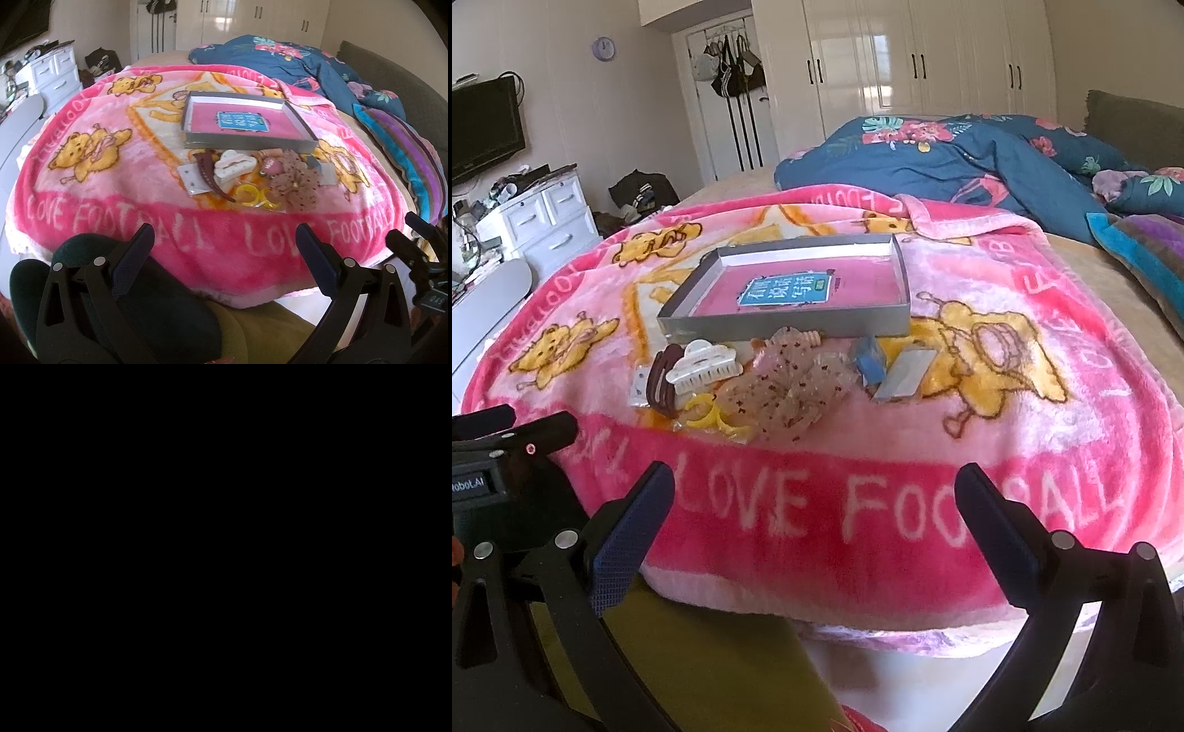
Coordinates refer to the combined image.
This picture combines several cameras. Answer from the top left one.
How far is the blue floral duvet located at (280,59) beyond the earring card located at (193,182) as seen from the camera? Round it.
13 inches
the pink blanket located at (98,179) or pixel (217,309) nearer to camera
pixel (217,309)
What's the camera's distance to the pink bead located at (270,165)? Round it.
11 inches
Compute the depth difference, the shallow grey box located at (246,144) minus the brown hair clip located at (209,174). Round it.
3 inches
